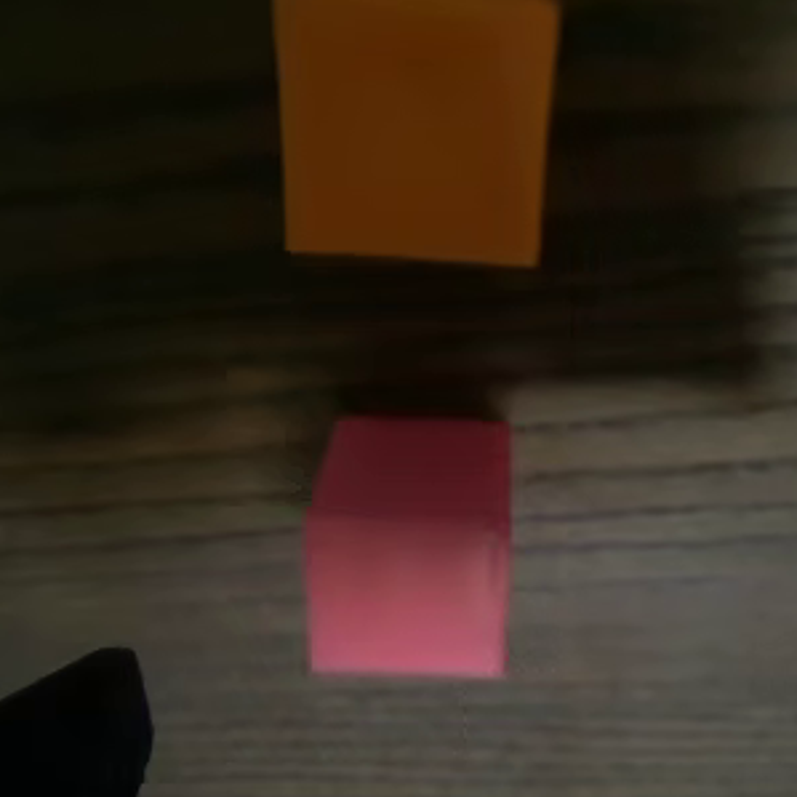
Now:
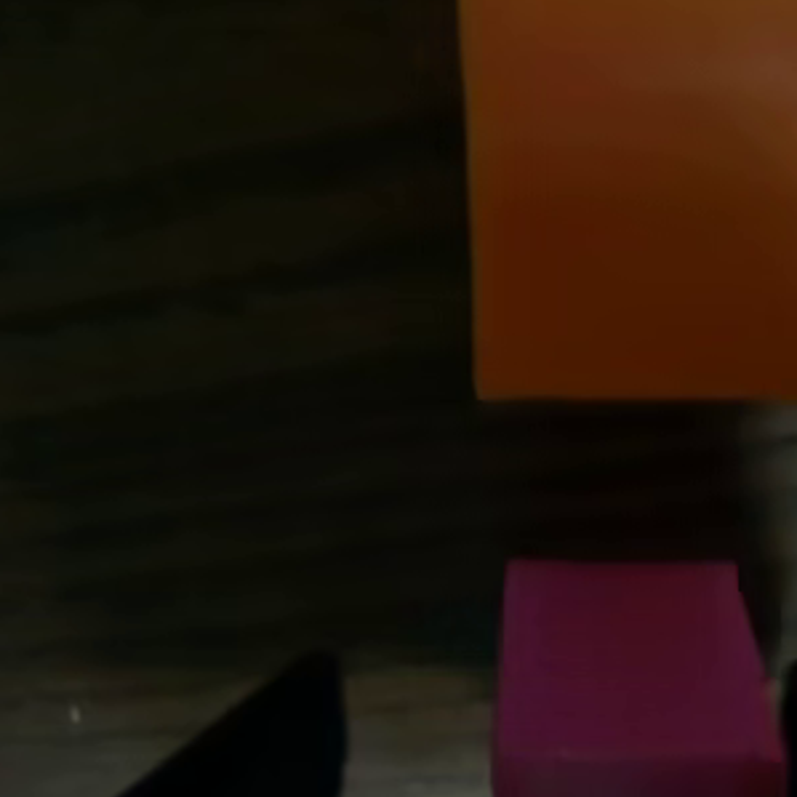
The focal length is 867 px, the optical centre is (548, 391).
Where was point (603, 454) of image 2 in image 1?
[409, 331]
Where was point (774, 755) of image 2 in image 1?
[500, 530]
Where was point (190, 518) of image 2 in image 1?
[90, 367]
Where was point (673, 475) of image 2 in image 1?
[461, 351]
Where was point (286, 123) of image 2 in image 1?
[174, 65]
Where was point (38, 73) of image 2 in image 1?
out of view
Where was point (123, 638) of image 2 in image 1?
[31, 467]
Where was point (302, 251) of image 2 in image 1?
[184, 161]
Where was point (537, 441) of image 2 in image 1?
[359, 318]
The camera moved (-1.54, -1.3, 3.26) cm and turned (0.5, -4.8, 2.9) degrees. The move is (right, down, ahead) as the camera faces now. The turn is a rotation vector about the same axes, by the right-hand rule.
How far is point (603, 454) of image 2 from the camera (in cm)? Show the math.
Match in image 1: (409, 331)
Lens distortion: small
With the camera's turn undone = (409, 331) rotated by (-0.5, 4.8, -2.9) degrees = (480, 344)
Shift in x = 480 - 603 = -123 px
Pixels from centre = 480 - 548 = -68 px
Depth = (focal length * move right - pixels from centre * move ahead) / shift = (867 * (-1.54) - (-68) * 3.26) / (-123) = (-1335.18 - (-221.68)) / (-123) = -1113.5 / (-123) = 9.1 cm
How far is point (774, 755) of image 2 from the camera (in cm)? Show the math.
Match in image 1: (500, 530)
Lens distortion: small
With the camera's turn undone = (500, 530) rotated by (-0.5, 4.8, -2.9) degrees = (580, 538)
Shift in y = 538 - 755 = -217 px
Pixels from centre = 538 - 391 = 147 px
Depth = (focal length * move down - pixels from centre * move ahead) / shift = (867 * (-1.3) - 147 * 3.26) / (-217) = (-1127.1 - 479.22) / (-217) = -1606.32 / (-217) = 7.4 cm
